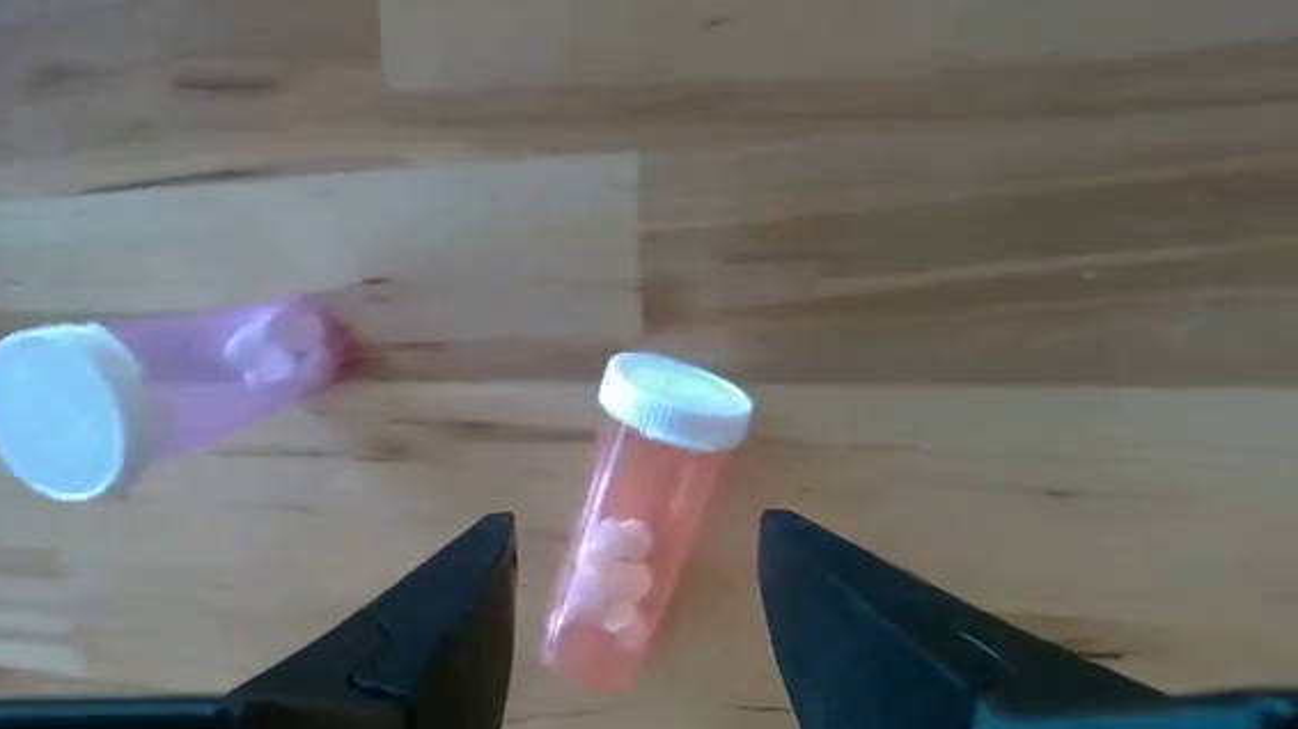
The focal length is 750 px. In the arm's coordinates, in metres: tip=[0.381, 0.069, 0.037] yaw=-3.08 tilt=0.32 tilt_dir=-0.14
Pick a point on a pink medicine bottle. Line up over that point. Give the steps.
Pink medicine bottle: pixel (679, 411)
Where the gripper would land: (693, 459)
Offset right in the picture: about -0.002 m
Offset up in the picture: about 0.010 m
Picture right, in the arm's axes = (cos(yaw), sin(yaw)) = (cos(-3.08), sin(-3.08)) = (-0.998, -0.062)
Picture up, in the arm's axes = (-sin(yaw), cos(yaw)) = (0.062, -0.998)
Move = offset right * picture right + offset up * picture up = -0.002 * (-0.998, -0.062) + 0.010 * (0.062, -0.998) = (0.003, -0.010) m
New position = tip + move = (0.381, 0.069) + (0.003, -0.010) = (0.384, 0.059) m
Distance to move = sqrt(0.003^2 + (-0.010)^2) = 0.010 m
Lined up before the move (within 0.02 m)? 0.010 < 0.02, so yes
